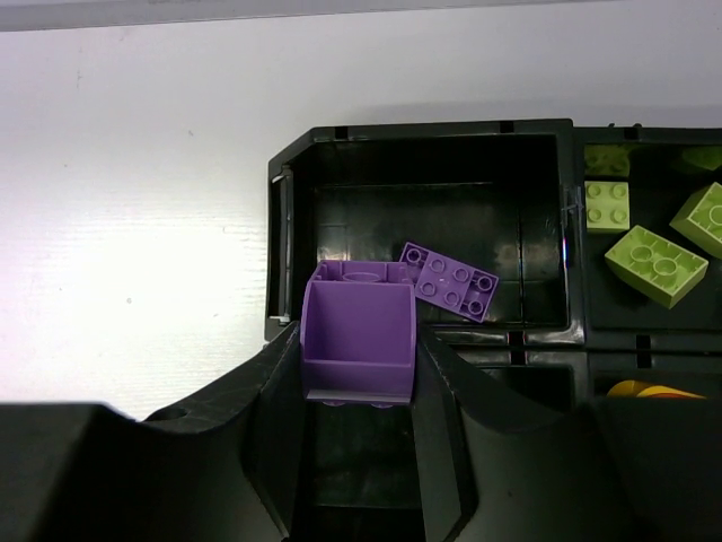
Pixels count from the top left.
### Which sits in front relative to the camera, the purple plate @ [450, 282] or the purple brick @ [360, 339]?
The purple brick

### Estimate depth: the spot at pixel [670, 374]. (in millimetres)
About 221 millimetres

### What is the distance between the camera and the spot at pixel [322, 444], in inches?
About 11.6 inches

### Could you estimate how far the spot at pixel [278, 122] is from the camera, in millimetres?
About 328 millimetres

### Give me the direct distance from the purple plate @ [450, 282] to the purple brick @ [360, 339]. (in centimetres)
About 16.6 centimetres

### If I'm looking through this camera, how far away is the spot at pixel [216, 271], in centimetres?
About 31.7 centimetres

